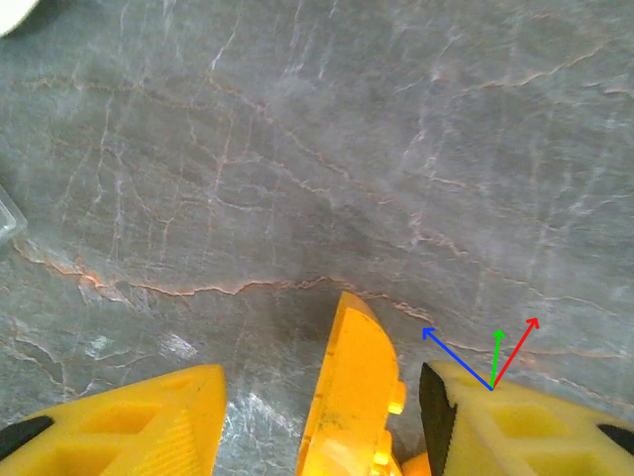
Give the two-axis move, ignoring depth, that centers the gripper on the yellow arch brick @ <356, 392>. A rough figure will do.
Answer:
right: 11mm, then down: 15mm
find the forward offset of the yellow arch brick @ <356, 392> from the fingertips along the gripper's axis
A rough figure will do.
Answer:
11mm
